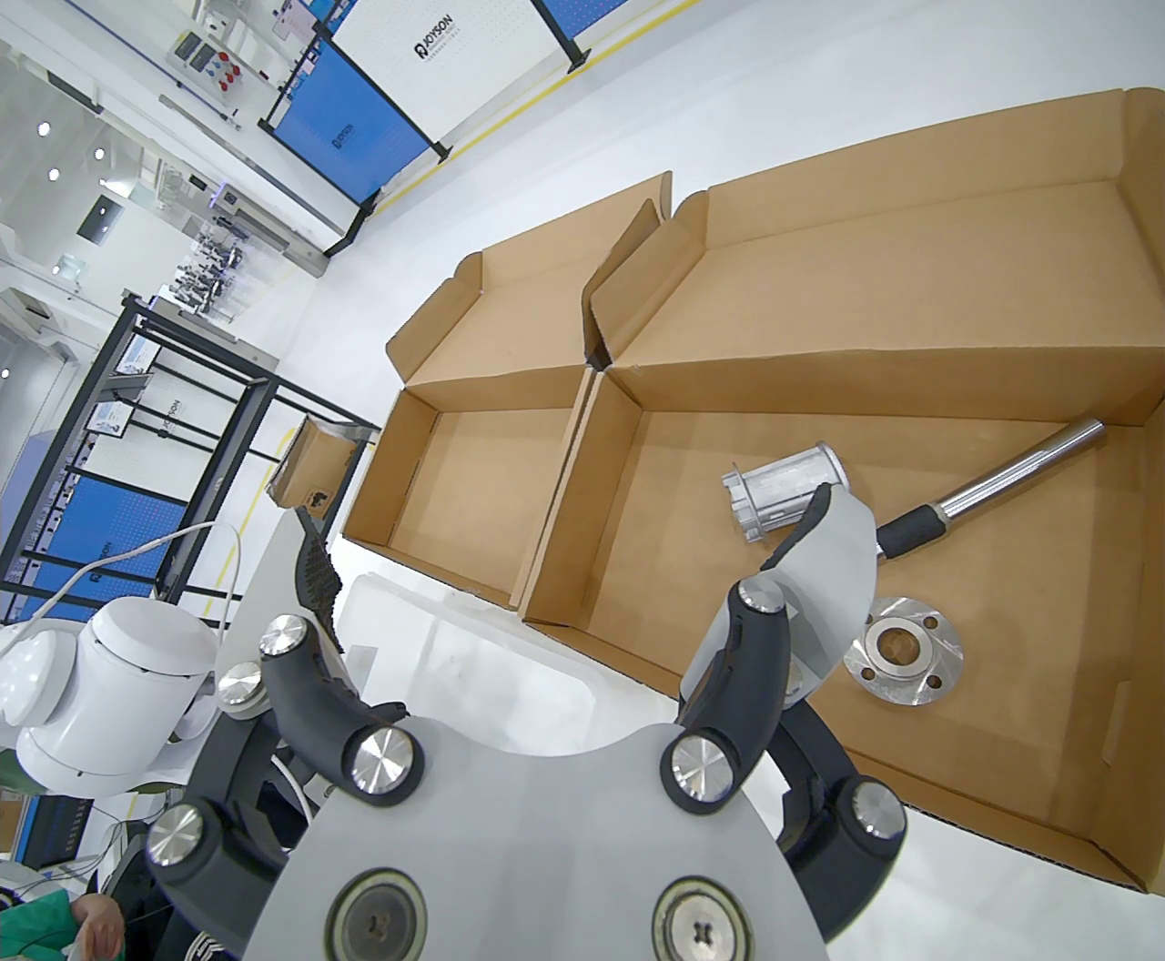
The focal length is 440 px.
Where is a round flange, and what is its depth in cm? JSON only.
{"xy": [904, 650], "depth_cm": 21.4}
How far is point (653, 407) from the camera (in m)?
0.38
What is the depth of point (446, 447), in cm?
58.2
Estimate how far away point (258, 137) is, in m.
3.19
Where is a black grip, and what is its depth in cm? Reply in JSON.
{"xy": [912, 531], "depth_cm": 23.2}
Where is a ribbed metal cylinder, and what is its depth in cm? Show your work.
Pixel: (783, 487)
Opposite edges: (732, 512), (838, 459)
Span in pixels = √((838 − 732)² + (512 − 459)²) = 119 px
True span ≈ 6.8 cm
Distance from the camera = focal length × true span / span in pixels = 440 × 6.8 / 119 = 25.1 cm
